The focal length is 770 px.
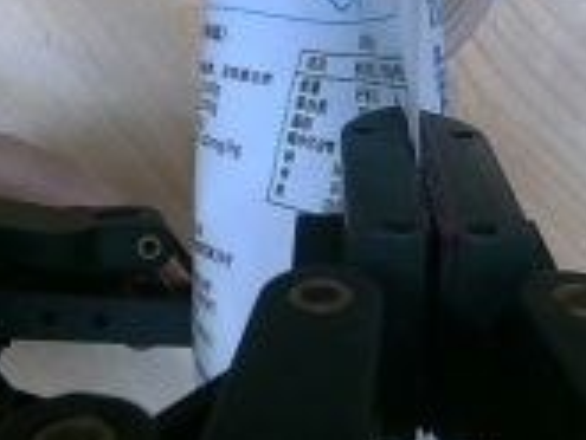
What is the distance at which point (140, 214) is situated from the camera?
170 mm

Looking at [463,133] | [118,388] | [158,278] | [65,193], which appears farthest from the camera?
[118,388]

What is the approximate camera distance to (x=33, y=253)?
16.0 centimetres

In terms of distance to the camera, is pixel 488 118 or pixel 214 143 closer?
pixel 214 143

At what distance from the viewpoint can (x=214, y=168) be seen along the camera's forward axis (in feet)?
0.503

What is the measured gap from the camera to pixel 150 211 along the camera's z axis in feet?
0.562

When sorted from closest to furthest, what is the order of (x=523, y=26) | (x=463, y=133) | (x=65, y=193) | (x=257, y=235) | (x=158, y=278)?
(x=463, y=133) < (x=257, y=235) < (x=158, y=278) < (x=65, y=193) < (x=523, y=26)

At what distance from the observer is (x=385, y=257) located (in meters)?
0.081

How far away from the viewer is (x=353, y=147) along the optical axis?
106 mm

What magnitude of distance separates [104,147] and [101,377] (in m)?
0.085

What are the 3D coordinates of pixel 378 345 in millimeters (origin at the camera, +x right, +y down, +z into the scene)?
(7, 11, 68)

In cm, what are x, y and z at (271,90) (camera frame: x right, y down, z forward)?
(-0.4, -2.4, 14.2)

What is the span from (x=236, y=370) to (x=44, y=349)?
0.816ft

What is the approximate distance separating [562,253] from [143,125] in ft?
0.523

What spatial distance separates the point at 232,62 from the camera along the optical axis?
0.144 meters

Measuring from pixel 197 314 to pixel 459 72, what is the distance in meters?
0.153

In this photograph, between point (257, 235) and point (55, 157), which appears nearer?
point (257, 235)

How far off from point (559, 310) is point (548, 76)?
21.8 cm

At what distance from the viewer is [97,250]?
0.165 meters

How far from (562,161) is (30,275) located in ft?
0.621

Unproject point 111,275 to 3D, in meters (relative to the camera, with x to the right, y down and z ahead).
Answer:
(-0.038, 0.011, 0.169)

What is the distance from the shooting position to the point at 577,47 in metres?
0.269
